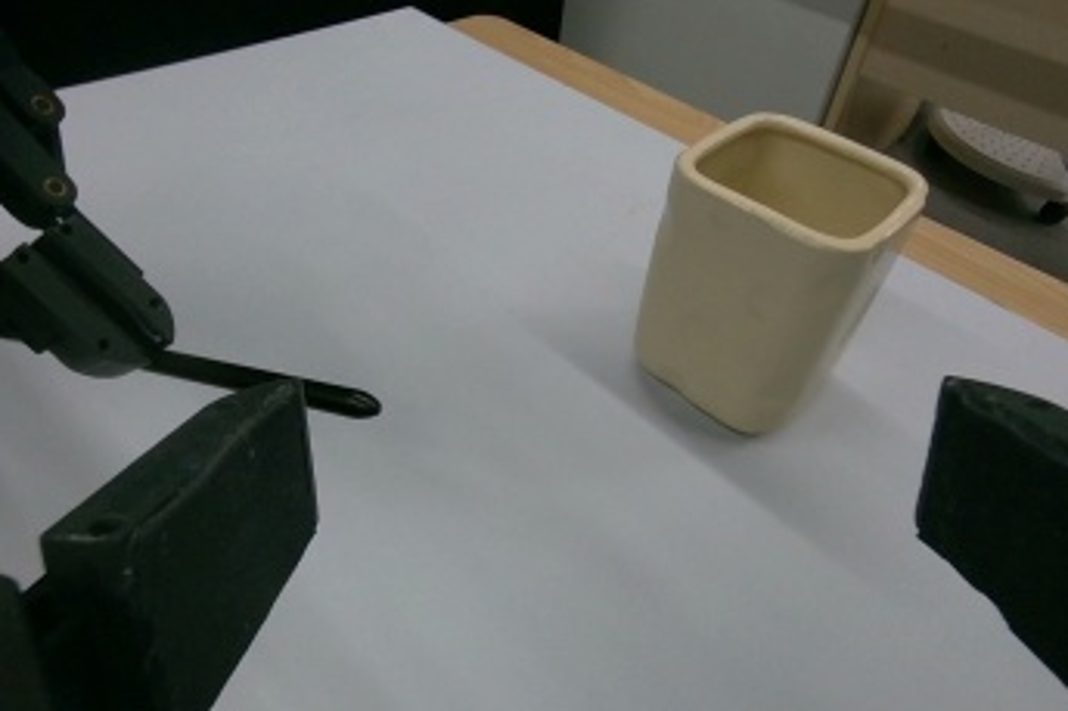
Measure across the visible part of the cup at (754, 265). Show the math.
Physical span ≈ 12.8 cm
Edge pixels: (683, 400), (827, 131)
Apparent span = √((827 - 683)² + (400 - 131)²) = 305 px
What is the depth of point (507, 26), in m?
0.668
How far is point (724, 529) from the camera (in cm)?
26.8
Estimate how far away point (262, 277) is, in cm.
34.9
